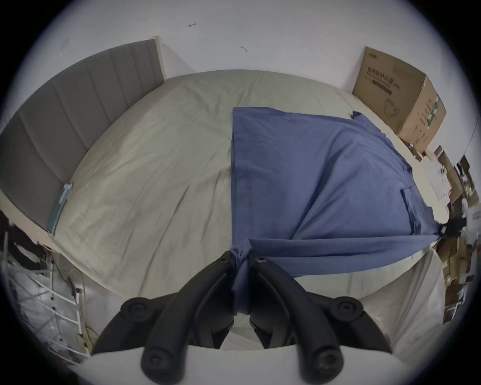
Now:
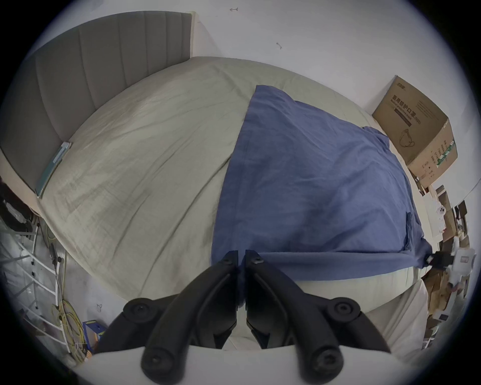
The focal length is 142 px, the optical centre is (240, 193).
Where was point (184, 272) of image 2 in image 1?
[171, 272]
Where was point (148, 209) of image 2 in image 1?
[141, 227]
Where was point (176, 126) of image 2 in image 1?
[155, 155]
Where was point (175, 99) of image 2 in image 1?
[153, 129]
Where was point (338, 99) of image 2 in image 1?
[312, 86]
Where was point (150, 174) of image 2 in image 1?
[139, 200]
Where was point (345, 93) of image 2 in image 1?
[320, 79]
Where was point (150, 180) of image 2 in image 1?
[139, 204]
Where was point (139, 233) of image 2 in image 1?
[136, 247]
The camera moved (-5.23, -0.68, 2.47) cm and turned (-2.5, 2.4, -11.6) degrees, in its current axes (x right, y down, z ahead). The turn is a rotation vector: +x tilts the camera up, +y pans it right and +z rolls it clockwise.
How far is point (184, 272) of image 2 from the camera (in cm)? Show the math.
In image 1: (171, 272)
Lens distortion: too large to triangulate
Depth by eye ≈ 11.9 cm
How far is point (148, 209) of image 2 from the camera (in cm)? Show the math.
In image 1: (141, 227)
Lens distortion: too large to triangulate
Depth by eye ≈ 14.4 cm
